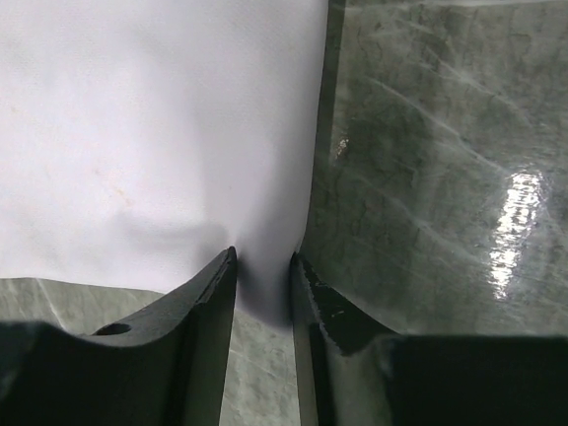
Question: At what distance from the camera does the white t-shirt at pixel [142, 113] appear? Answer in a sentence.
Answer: Looking through the camera, the white t-shirt at pixel [142, 113] is about 14.8 cm away.

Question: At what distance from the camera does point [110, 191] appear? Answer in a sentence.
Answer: Looking through the camera, point [110, 191] is about 16.5 cm away.

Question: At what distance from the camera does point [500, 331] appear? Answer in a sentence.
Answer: Looking through the camera, point [500, 331] is about 13.3 cm away.

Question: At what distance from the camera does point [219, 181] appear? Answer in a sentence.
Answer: Looking through the camera, point [219, 181] is about 14.6 cm away.

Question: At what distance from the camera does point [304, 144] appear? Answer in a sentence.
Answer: Looking through the camera, point [304, 144] is about 13.3 cm away.

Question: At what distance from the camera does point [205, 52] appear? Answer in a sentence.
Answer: Looking through the camera, point [205, 52] is about 13.2 cm away.

